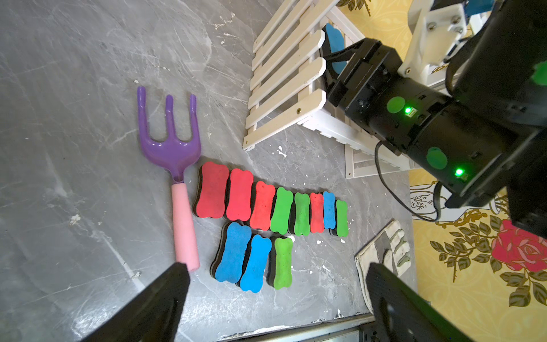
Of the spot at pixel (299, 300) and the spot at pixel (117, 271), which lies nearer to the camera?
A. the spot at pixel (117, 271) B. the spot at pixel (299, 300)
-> A
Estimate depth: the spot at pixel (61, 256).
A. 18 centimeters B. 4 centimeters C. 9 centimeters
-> A
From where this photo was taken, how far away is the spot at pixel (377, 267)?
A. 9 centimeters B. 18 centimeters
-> A
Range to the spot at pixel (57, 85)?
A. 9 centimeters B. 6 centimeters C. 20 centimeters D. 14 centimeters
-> C
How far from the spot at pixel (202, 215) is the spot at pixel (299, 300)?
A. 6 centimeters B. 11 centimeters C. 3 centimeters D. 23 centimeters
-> D
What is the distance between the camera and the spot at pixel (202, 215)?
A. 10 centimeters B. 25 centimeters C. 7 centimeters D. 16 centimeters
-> B
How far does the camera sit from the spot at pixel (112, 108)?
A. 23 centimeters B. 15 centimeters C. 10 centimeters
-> A
